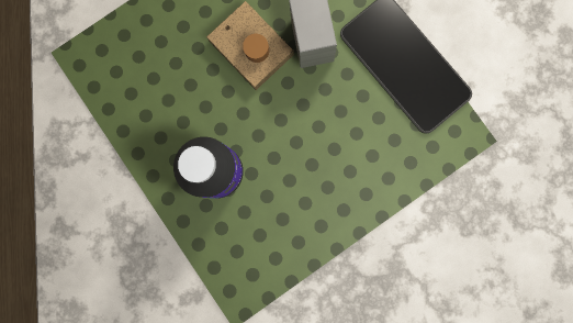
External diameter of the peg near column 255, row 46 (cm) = 2.5
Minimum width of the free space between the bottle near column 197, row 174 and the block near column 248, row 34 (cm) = 6.5
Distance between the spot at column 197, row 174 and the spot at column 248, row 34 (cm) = 19.5
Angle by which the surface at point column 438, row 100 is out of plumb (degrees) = 90
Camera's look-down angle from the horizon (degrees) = 86
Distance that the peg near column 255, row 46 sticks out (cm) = 2.3
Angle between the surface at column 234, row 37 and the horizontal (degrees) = 0
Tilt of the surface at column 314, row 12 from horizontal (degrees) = 0
